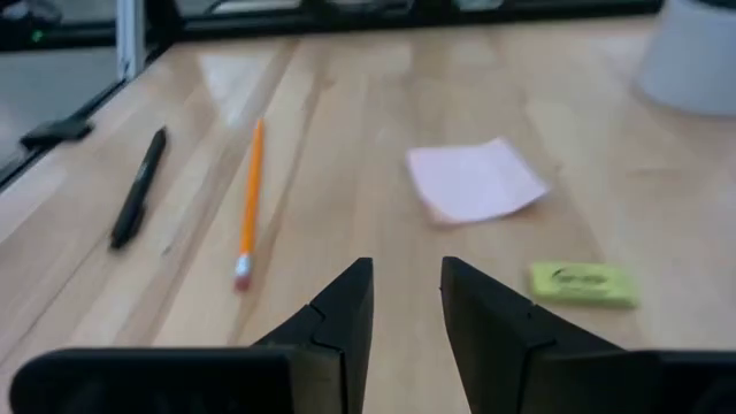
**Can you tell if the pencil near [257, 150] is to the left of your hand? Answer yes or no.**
yes

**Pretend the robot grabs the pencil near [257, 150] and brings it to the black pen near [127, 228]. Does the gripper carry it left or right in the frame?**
left

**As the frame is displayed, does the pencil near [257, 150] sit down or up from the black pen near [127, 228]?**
up

